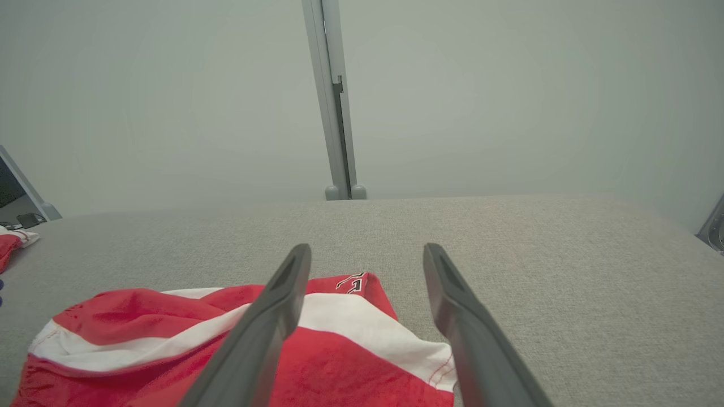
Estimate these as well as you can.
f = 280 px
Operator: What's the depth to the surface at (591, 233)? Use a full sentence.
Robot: Looking through the camera, the surface at (591, 233) is about 0.31 m away.
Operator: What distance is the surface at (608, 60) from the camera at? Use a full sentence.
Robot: The range from the camera to the surface at (608, 60) is 0.54 m.
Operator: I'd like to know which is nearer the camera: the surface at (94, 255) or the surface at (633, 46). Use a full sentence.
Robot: Between the surface at (94, 255) and the surface at (633, 46), the one closer to the camera is the surface at (94, 255).
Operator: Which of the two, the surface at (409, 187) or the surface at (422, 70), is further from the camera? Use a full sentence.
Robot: Between the surface at (409, 187) and the surface at (422, 70), the one lying at greater depth is the surface at (409, 187).
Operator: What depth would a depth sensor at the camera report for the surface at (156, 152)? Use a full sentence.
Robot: The surface at (156, 152) is at a depth of 0.75 m.
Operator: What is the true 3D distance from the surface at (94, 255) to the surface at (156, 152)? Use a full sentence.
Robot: The real-world distance between the surface at (94, 255) and the surface at (156, 152) is approximately 0.51 m.
